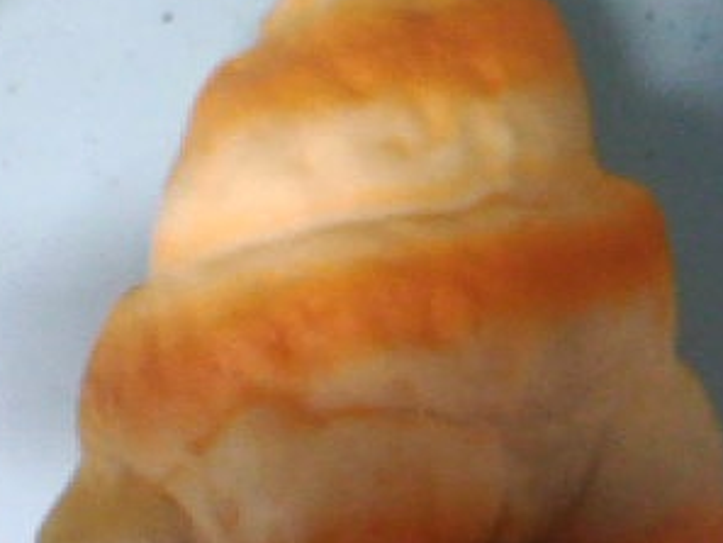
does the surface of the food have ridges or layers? yes, it does
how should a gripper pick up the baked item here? hold it gently with a light, even grip so it doesn't get squashed or flake apart.
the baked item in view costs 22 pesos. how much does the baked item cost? 22 pesos
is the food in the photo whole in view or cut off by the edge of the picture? it's cut off by the edge of the picture.
Looking at this photo, what's the depth of the bread seen at (393, 325) (centimetres)? Round it. Number only. 11
